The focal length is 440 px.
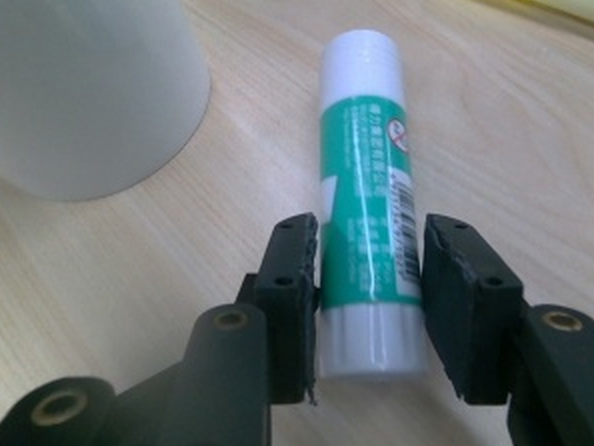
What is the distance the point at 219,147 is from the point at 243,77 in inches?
1.23

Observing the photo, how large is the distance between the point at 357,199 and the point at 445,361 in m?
0.038

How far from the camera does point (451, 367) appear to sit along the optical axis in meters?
0.079

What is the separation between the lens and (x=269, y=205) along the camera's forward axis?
0.138 m

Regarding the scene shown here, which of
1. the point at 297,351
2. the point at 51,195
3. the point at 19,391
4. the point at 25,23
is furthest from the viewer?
the point at 51,195

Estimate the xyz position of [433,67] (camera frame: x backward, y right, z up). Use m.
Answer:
(-0.151, 0.048, 0.055)

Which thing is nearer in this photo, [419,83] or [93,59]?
[93,59]

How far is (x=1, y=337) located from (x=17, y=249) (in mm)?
28

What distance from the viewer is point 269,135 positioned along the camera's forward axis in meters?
0.149

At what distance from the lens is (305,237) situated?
0.089 metres

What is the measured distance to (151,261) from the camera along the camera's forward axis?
0.137m

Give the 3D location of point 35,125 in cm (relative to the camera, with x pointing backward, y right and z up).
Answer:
(-11.5, -6.6, 2.5)

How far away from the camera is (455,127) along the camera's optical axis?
0.139 meters

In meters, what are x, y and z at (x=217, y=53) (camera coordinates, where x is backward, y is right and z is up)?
(-0.170, -0.030, 0.066)

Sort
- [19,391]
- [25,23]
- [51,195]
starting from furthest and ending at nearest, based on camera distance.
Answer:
[51,195]
[19,391]
[25,23]

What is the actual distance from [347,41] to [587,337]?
0.103m

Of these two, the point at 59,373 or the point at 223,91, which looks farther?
the point at 223,91

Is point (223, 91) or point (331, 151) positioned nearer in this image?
point (331, 151)

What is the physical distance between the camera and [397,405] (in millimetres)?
108

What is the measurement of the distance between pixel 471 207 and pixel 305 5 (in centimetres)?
10.7

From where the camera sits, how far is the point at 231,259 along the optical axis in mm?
132

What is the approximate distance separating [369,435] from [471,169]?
0.082 metres

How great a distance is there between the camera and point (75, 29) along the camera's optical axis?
0.334 ft
